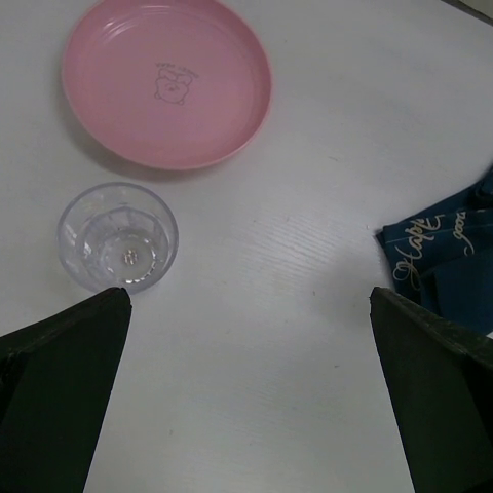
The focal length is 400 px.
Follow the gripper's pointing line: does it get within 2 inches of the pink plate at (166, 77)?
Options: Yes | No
No
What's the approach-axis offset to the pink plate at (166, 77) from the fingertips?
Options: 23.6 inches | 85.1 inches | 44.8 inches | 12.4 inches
12.4 inches
